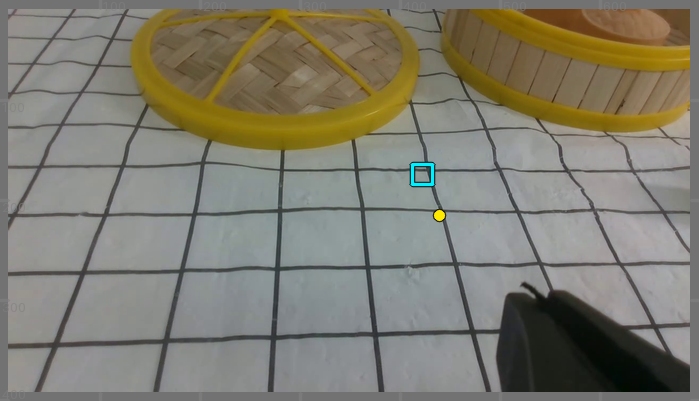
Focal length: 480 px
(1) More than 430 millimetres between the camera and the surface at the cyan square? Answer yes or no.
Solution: No
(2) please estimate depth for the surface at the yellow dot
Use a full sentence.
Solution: Along the camera's viewing axis, the surface at the yellow dot is 285 millimetres out.
